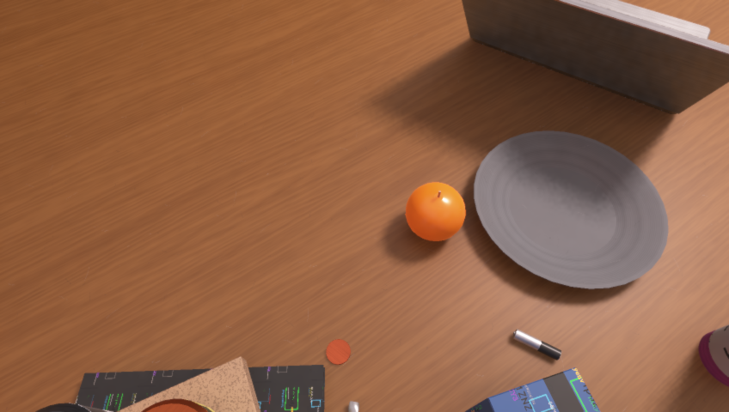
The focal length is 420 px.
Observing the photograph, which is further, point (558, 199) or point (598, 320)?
point (558, 199)

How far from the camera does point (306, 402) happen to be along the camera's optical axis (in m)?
0.376

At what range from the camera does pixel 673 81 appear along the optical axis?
0.484 meters

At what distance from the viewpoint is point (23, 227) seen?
1.631 ft

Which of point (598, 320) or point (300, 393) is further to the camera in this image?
point (598, 320)

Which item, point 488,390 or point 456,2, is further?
point 456,2

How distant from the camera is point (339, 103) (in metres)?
0.595

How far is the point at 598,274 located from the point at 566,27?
284 mm

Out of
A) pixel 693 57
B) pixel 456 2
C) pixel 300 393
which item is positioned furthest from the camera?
pixel 456 2

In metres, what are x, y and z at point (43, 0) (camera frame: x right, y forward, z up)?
(-0.579, 0.750, 0.371)

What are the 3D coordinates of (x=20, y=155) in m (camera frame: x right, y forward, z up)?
(-0.461, 0.557, 0.067)

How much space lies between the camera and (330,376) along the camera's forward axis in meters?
0.400

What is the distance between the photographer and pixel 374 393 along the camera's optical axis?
391mm

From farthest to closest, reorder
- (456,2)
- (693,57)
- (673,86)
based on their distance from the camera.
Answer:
1. (456,2)
2. (673,86)
3. (693,57)

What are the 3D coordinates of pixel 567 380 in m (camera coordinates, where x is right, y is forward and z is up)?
(0.149, 0.305, -0.128)

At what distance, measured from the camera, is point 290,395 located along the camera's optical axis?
379 millimetres

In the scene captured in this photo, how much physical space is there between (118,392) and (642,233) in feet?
1.831

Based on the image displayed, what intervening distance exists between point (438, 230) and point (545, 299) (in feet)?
0.440

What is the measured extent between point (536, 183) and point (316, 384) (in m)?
0.343

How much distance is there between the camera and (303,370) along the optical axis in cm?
39.0

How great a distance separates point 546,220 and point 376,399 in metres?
0.274

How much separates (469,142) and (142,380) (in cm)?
45.7

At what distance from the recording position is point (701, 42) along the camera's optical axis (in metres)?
0.396
